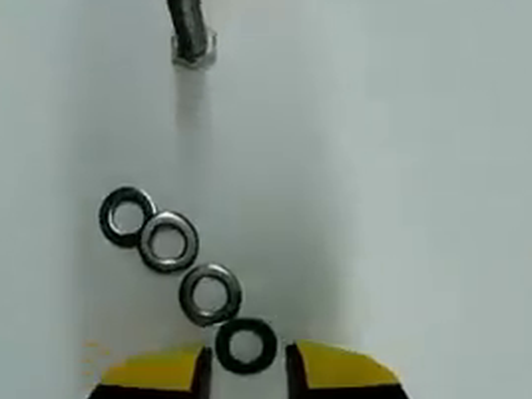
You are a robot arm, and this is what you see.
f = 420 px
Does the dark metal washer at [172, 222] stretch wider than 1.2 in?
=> no
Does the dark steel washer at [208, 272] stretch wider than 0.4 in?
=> yes
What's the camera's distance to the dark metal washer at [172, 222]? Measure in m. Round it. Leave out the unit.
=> 0.14
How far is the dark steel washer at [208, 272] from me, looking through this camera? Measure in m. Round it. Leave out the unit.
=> 0.14
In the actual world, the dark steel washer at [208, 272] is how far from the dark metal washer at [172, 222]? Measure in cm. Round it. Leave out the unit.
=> 2
